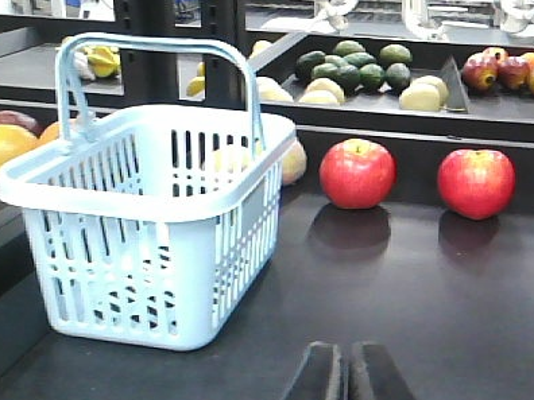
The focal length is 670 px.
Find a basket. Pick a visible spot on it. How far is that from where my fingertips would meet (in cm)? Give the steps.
Where the fingertips would meet: pixel (344, 394), depth ≈ 12.0 cm
Basket: pixel (149, 206), depth ≈ 49.2 cm
Forward = object depth − fingertip depth = 49.2 − 12.0 = 37.2 cm
Right of the fingertips ≈ -14.3 cm
Down from the fingertips ≈ -4.6 cm
Straight-line distance = √(forward² + right² + down²) = √(37.2² + (-14.3)² + (-4.6)²) = 40.1 cm
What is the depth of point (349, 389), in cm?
10.2
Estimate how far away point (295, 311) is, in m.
0.650
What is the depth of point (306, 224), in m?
0.840
